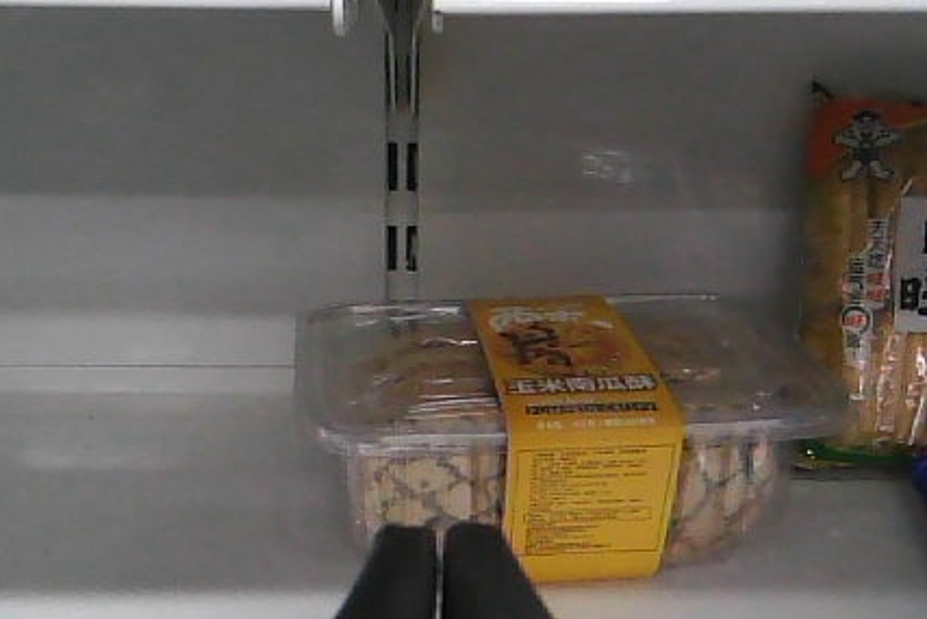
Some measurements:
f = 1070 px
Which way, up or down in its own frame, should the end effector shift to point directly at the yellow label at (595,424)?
down
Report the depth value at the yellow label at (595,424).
17.1 inches
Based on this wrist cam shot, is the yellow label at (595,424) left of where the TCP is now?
no
